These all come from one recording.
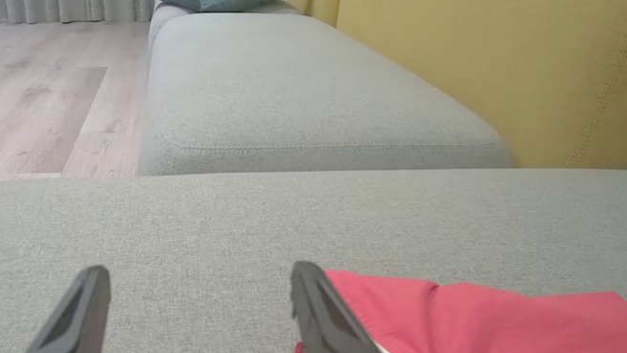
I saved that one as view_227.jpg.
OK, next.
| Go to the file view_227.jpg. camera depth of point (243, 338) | 27.8 cm |
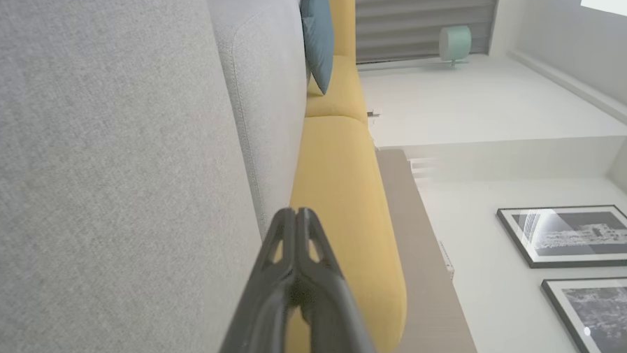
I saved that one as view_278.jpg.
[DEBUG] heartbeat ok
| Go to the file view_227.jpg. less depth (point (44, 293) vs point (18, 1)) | point (44, 293) |
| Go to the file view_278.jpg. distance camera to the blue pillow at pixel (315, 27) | 161.7 cm |
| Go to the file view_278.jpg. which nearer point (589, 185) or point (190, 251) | point (190, 251) |
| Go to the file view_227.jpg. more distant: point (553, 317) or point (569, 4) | point (569, 4) |
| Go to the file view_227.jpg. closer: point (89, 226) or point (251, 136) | point (89, 226) |
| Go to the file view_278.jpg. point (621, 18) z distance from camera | 233.6 cm |
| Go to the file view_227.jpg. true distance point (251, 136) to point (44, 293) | 43.6 cm |
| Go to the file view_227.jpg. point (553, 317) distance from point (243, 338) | 17.2 cm |
